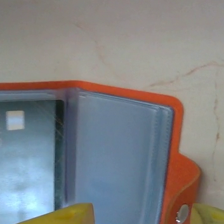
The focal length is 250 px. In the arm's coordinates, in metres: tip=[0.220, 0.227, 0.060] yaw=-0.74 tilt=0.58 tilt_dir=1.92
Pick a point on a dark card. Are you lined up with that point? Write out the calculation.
Dark card: at (3, 158)
Where the gripper would land: (186, 173)
Error right in the image ≈ -0.090 m
Error up in the image ≈ 0.006 m
Image right, in the arm's axes = (cos(yaw), sin(yaw)) = (cos(-0.74), sin(-0.74)) = (0.738, -0.674)
Image up, in the arm's axes = (-sin(yaw), cos(yaw)) = (0.674, 0.738)
Move = error right × image right + error up × image up = -0.090 × (0.738, -0.674) + 0.006 × (0.674, 0.738) = (-0.062, 0.065) m
Target = tip + move = (0.220, 0.227) + (-0.062, 0.065) = (0.158, 0.292) m
Distance to move = √((-0.062)² + 0.065²) = 0.090 m
Lined up (within 0.02 m)? 0.090 ≥ 0.02, so no
